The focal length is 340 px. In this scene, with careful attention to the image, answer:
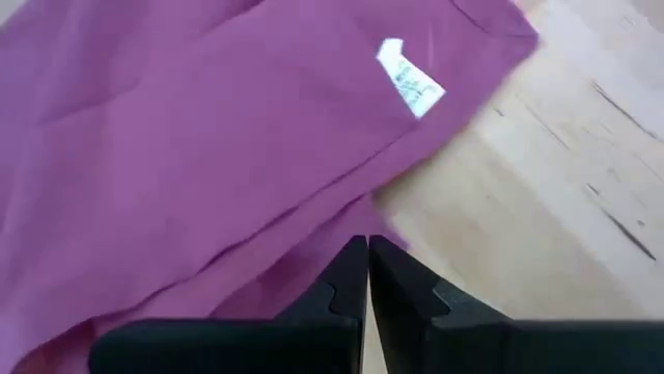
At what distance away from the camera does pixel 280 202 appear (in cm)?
14.1

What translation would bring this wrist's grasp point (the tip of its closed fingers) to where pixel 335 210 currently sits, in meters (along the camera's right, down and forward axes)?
(-0.009, -0.010, 0.027)

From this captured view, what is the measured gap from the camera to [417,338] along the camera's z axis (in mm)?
62

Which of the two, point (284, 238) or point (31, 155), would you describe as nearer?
point (284, 238)

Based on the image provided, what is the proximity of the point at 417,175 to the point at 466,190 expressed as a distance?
0.02 m

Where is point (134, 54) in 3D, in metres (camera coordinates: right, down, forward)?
(-0.104, -0.070, 0.175)

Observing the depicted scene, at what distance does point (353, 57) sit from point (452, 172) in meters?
0.07

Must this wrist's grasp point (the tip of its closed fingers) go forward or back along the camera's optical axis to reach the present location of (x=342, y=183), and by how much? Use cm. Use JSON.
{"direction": "forward", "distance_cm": 2.9}

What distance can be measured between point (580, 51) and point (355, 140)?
93mm

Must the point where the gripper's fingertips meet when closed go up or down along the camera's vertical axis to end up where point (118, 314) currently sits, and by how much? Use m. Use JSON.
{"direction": "down", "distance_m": 0.035}

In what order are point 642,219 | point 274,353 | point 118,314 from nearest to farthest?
point 274,353 → point 642,219 → point 118,314

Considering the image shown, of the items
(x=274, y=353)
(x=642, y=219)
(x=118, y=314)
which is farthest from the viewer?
(x=118, y=314)

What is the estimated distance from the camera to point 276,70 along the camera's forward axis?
155 mm

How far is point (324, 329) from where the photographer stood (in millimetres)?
34

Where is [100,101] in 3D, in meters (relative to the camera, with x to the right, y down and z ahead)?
(-0.119, -0.045, 0.171)

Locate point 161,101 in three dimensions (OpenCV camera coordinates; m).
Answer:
(-0.084, -0.043, 0.165)

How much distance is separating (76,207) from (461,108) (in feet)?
0.58

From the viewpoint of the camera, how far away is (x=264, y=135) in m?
0.15

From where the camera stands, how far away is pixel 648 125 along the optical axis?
11.8 centimetres

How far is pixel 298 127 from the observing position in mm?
148

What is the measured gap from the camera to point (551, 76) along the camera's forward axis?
0.13 metres

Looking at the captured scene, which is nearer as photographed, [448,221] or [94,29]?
[448,221]

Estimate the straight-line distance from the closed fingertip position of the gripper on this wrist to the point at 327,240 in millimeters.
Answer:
31

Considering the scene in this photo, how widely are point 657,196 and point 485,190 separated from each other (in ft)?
0.18

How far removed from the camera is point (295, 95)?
151 mm

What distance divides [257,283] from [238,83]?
0.09 m

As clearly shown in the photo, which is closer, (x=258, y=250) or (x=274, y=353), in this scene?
(x=274, y=353)
